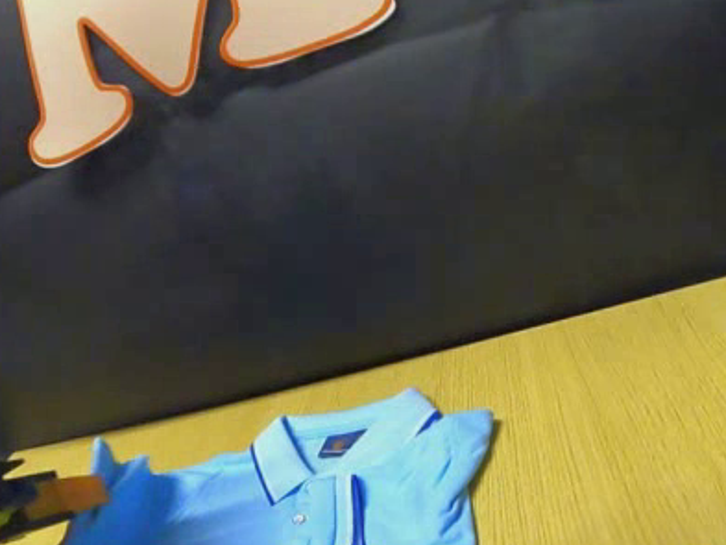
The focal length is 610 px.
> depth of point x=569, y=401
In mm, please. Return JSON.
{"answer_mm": 408}
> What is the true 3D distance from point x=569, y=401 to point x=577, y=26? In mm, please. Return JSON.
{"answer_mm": 353}
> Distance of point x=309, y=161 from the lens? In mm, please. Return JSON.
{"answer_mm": 500}
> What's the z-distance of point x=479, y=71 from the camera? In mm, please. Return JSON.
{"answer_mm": 462}
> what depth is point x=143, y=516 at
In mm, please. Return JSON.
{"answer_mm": 418}
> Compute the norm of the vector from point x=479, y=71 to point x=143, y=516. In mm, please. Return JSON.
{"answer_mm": 490}
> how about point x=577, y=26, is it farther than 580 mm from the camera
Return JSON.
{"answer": false}
